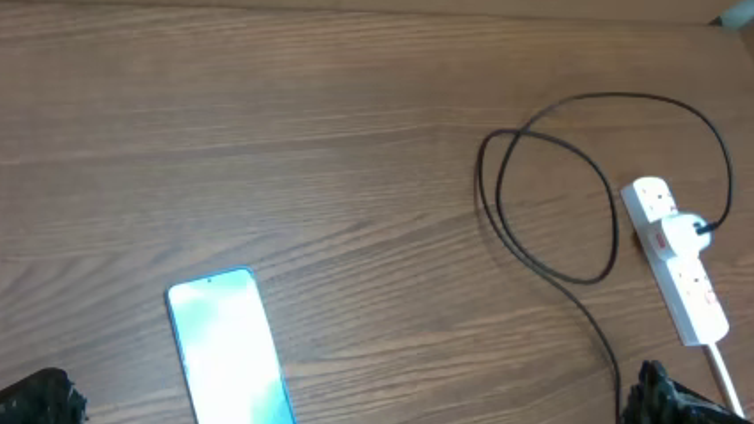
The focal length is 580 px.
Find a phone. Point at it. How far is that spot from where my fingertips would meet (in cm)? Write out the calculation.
Where the fingertips would meet: pixel (356, 402), depth ≈ 9.5 cm
Phone: pixel (227, 353), depth ≈ 48.3 cm
Ahead = object depth − fingertip depth = 48.3 − 9.5 = 38.8 cm
Right of the fingertips ≈ -11.2 cm
Down from the fingertips ≈ 9.7 cm
Total distance = √(ahead² + right² + down²) = √(38.8² + (-11.2)² + 9.7²) = 41.5 cm
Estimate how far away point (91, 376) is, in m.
0.447
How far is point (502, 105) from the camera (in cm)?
71.3
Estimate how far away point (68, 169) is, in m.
0.497
